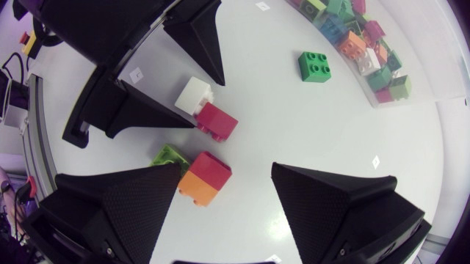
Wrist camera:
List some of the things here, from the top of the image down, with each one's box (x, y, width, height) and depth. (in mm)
green toy block: [300, 0, 27, 22]; 172 mm
blue toy block: [320, 15, 29, 30]; 165 mm
green toy block: [345, 21, 19, 18]; 131 mm
orange toy block: [339, 31, 27, 28]; 155 mm
lime green toy block: [298, 52, 33, 31]; 162 mm
white toy block: [175, 77, 39, 38]; 142 mm
red toy block: [195, 103, 43, 39]; 139 mm
green toy block: [150, 144, 40, 33]; 147 mm
red toy block: [189, 152, 43, 39]; 133 mm
orange toy block: [178, 171, 40, 35]; 131 mm

